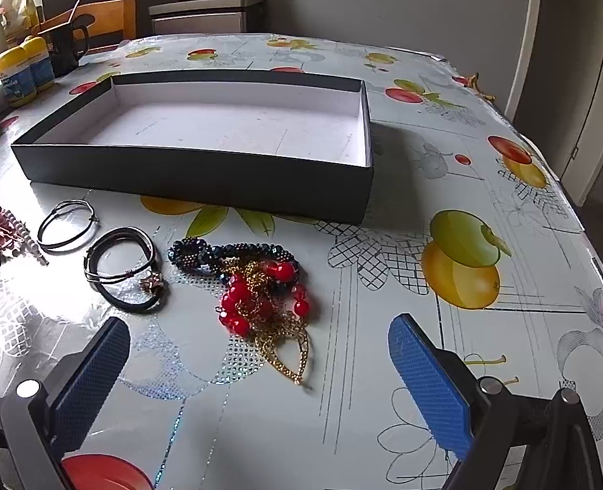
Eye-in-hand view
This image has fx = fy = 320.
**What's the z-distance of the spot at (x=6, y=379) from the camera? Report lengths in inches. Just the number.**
4.0

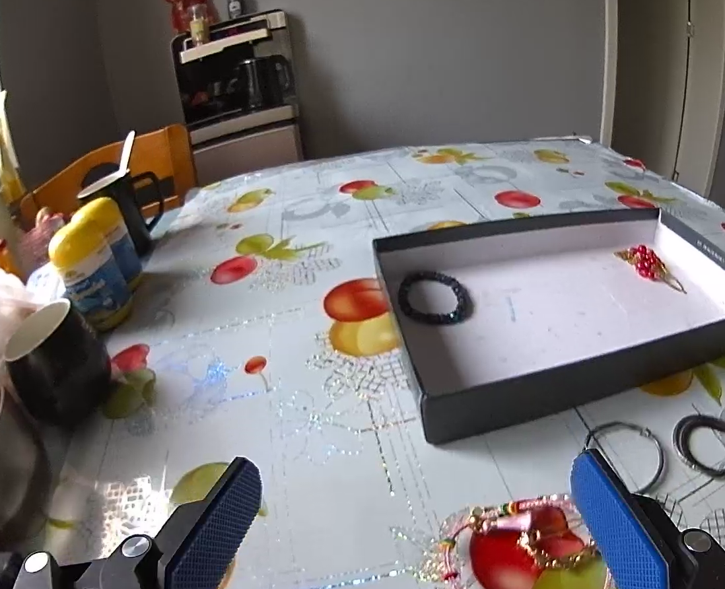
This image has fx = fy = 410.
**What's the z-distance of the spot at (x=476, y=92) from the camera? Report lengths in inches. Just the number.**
54.5

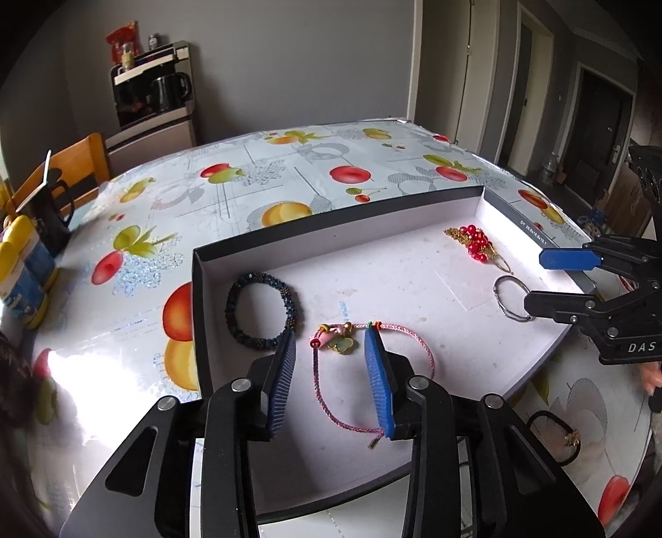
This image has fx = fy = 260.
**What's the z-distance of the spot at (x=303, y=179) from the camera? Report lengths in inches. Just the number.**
12.4

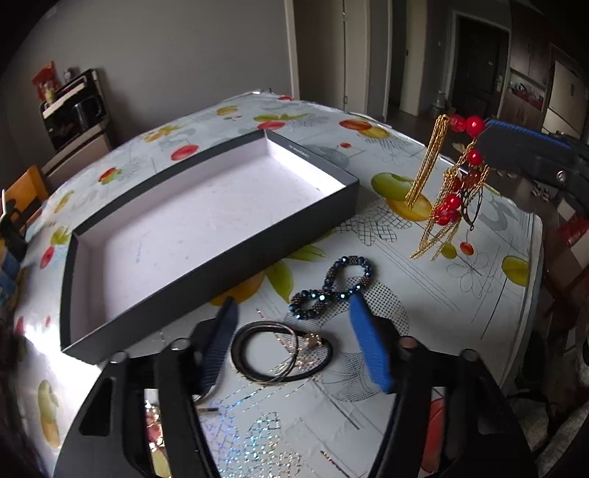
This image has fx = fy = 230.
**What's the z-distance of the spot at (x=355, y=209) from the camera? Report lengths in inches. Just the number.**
8.0

